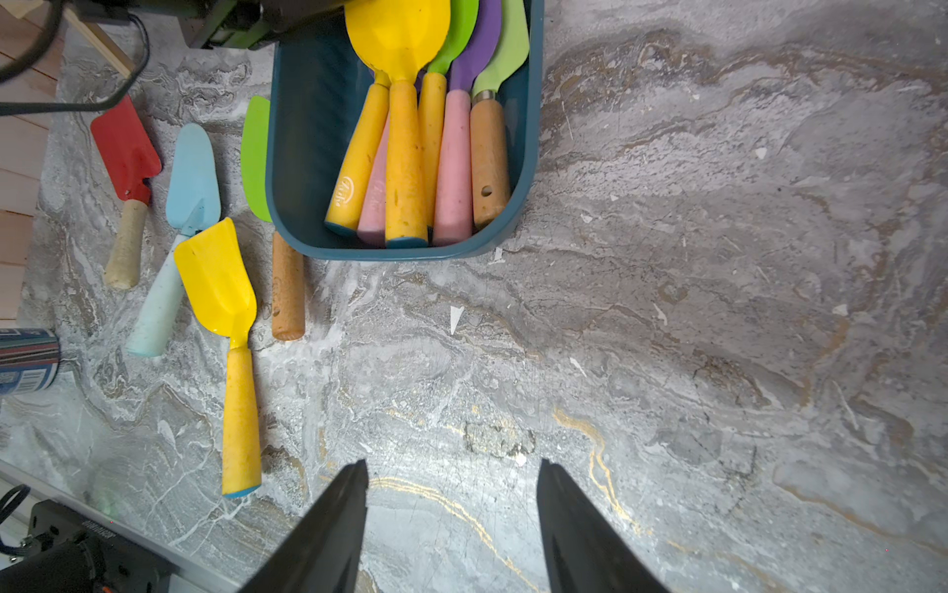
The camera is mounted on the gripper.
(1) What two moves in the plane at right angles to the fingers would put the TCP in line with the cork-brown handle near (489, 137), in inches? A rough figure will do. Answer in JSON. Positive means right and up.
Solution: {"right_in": 1, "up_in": 3}
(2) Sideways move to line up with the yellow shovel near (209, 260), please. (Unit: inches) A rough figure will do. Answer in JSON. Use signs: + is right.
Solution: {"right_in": -8}
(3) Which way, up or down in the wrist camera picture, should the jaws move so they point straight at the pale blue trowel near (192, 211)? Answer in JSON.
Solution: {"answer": "up"}
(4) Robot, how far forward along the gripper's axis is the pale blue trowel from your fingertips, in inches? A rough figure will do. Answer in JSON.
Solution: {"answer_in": 10}
